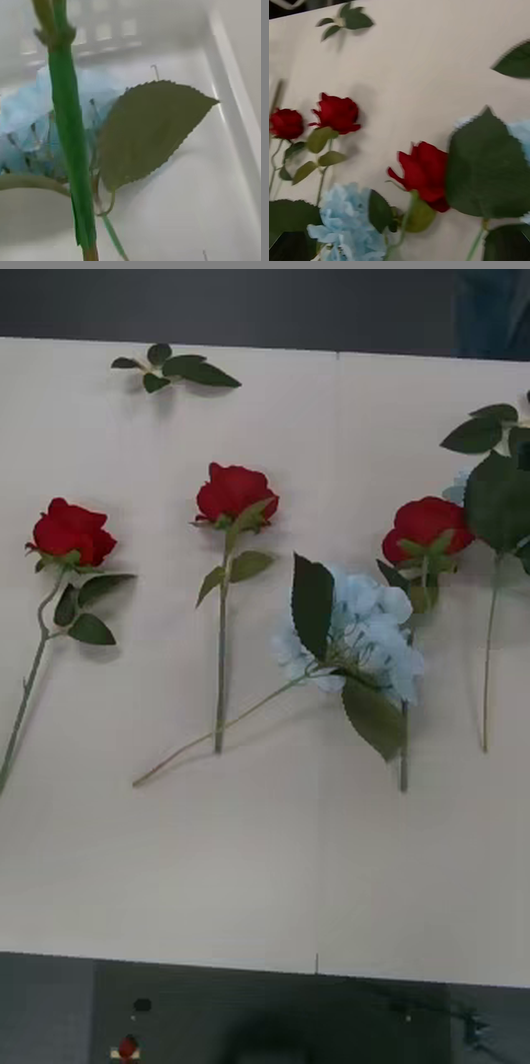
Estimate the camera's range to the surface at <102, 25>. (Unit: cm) roughly 39.7 cm
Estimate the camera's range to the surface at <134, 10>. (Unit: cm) roughly 39.0 cm
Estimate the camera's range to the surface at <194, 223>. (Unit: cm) roughly 37.6 cm
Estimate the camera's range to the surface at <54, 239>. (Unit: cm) roughly 36.9 cm
